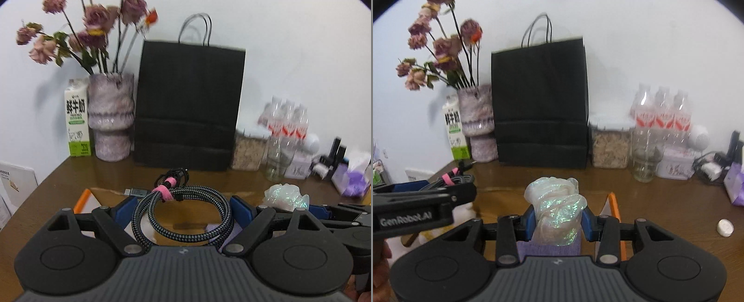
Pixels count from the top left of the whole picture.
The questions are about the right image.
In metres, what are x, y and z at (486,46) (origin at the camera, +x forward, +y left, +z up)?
(0.434, 0.243, 0.408)

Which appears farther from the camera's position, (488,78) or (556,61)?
(488,78)

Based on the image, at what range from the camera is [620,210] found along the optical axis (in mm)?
302

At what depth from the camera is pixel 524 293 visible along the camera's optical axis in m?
0.039

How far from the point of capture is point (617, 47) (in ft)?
1.228

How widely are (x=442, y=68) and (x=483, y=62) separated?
19.0cm

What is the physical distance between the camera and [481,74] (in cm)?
48.3

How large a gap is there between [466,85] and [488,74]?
116mm

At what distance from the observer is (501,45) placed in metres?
0.429

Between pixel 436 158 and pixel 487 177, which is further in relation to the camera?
pixel 436 158

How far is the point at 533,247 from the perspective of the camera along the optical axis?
0.228 meters

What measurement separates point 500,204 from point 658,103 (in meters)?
0.460

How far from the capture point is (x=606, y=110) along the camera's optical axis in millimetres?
473

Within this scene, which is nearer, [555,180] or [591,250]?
[555,180]

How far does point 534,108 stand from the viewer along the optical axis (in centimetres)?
40.7

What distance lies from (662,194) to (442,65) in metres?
0.607

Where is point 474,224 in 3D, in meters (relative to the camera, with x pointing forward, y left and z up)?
(0.081, 0.045, -0.030)
